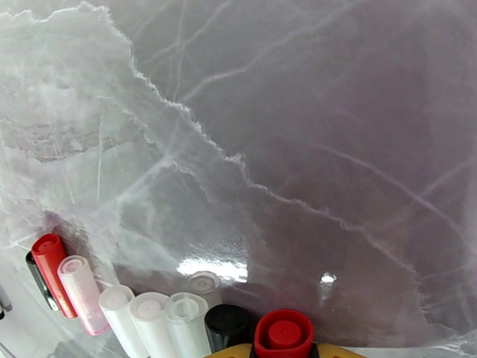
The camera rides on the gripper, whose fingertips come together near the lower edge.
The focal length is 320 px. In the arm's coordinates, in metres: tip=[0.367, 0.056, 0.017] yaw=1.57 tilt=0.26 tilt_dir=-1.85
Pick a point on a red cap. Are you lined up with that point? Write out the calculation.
Red cap: at (283, 335)
Where the gripper would land: (289, 355)
Offset right in the picture ≈ -0.001 m
Offset up in the picture ≈ 0.013 m
Picture right, in the arm's axes = (cos(yaw), sin(yaw)) = (cos(1.57), sin(1.57)) = (0.001, 1.000)
Picture up, in the arm's axes = (-sin(yaw), cos(yaw)) = (-1.000, 0.001)
Move = offset right × picture right + offset up × picture up = -0.001 × (0.001, 1.000) + 0.013 × (-1.000, 0.001) = (-0.013, -0.001) m
Target = tip + move = (0.367, 0.056) + (-0.013, -0.001) = (0.354, 0.055) m
Distance to move = √((-0.013)² + (-0.001)²) = 0.013 m
Lined up (within 0.02 m)? 0.013 < 0.02, so yes
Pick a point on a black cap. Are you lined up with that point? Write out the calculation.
Black cap: at (226, 326)
Where the gripper would land: (289, 355)
Offset right in the picture ≈ -0.019 m
Offset up in the picture ≈ 0.010 m
Picture right, in the arm's axes = (cos(yaw), sin(yaw)) = (cos(1.57), sin(1.57)) = (0.001, 1.000)
Picture up, in the arm's axes = (-sin(yaw), cos(yaw)) = (-1.000, 0.001)
Move = offset right × picture right + offset up × picture up = -0.019 × (0.001, 1.000) + 0.010 × (-1.000, 0.001) = (-0.010, -0.019) m
Target = tip + move = (0.367, 0.056) + (-0.010, -0.019) = (0.357, 0.037) m
Distance to move = √((-0.010)² + (-0.019)²) = 0.021 m
Lined up (within 0.02 m)? 0.021 ≥ 0.02, so no
